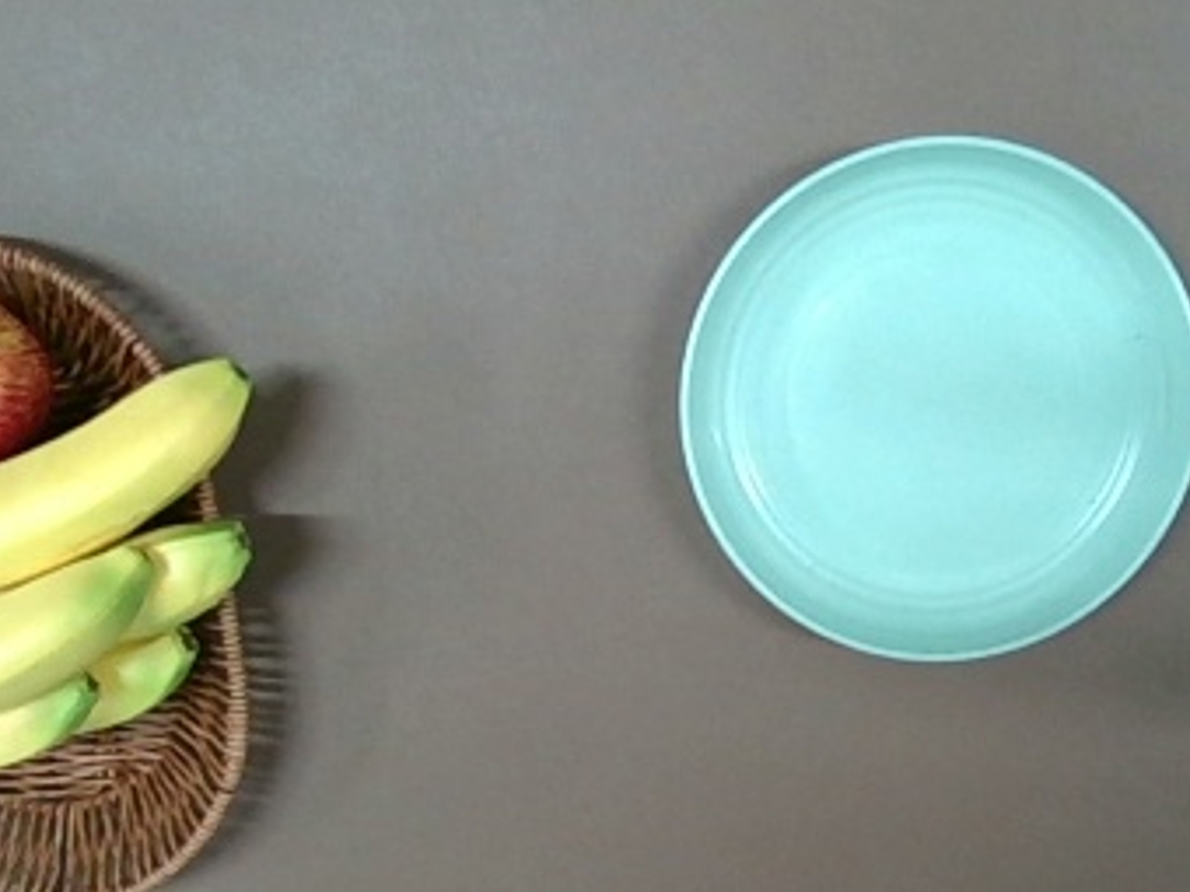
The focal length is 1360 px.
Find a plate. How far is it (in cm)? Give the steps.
Position in the image: (946, 358)
Endpoints: (943, 138), (943, 659)
Size in the image = 659 - 138 = 521 px
Real size ≈ 19.8 cm
Distance from the camera = focal length * real size / size in the image = 1360 * 19.8 / 521 = 51.7 cm
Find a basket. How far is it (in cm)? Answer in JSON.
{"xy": [68, 830], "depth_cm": 57.7}
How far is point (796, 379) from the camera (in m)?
0.530
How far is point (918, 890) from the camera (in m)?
0.592
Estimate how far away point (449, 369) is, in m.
0.538
